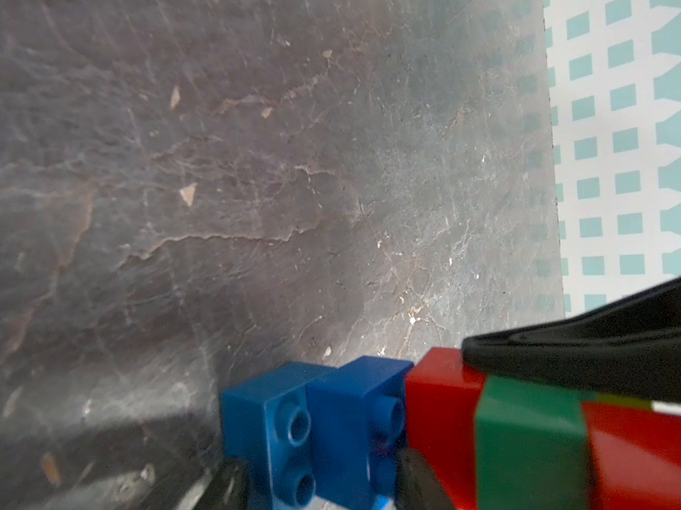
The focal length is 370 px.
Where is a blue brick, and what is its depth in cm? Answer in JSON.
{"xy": [268, 426], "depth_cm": 9.6}
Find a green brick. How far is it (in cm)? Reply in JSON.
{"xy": [530, 431], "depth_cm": 7.5}
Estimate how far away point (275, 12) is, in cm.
12.9
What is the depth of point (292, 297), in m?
0.130
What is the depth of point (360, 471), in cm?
9.8
